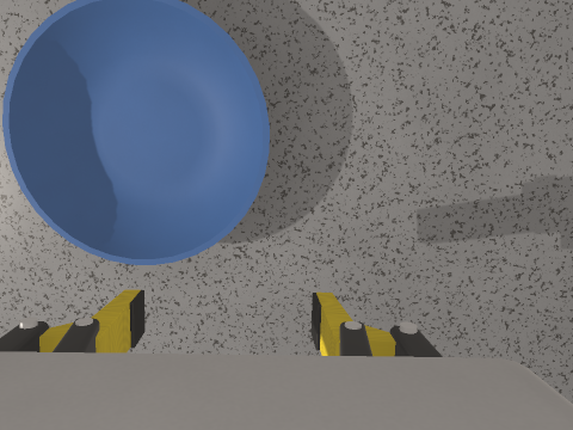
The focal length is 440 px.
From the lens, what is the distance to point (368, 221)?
0.762 ft

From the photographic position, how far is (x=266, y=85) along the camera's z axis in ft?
0.709

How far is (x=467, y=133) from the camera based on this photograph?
22.2cm

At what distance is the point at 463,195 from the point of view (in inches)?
9.02

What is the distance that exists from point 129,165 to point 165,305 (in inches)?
3.14

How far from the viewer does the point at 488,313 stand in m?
0.244

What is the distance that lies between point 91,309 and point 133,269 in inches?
1.41

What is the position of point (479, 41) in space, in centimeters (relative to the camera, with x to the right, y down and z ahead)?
(9.0, -8.1, 21.2)

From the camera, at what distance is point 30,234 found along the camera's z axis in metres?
0.233

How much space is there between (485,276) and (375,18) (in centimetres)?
14.3

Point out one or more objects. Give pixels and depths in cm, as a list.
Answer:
- bowl [136,129]: 21.7 cm

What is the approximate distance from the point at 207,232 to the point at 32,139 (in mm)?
94

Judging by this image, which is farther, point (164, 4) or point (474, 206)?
point (474, 206)

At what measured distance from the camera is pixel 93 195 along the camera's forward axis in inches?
8.63

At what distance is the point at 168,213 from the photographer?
0.731 feet

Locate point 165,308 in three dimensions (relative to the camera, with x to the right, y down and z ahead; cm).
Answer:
(-6.8, 5.2, 24.4)
